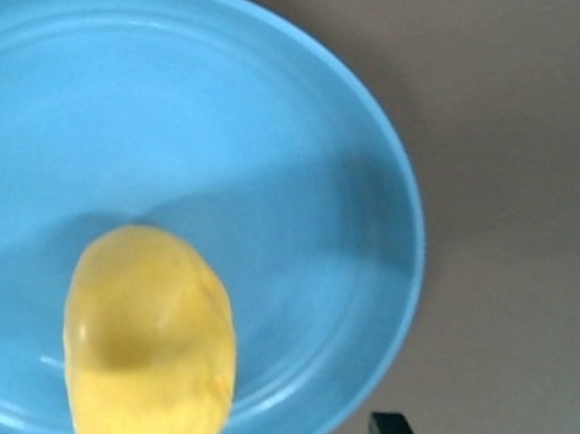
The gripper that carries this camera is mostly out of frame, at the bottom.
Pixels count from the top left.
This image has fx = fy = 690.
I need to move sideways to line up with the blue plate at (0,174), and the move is 6 cm left.
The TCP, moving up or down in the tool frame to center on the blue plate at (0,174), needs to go 5 cm up.
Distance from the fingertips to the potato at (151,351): 3 cm.
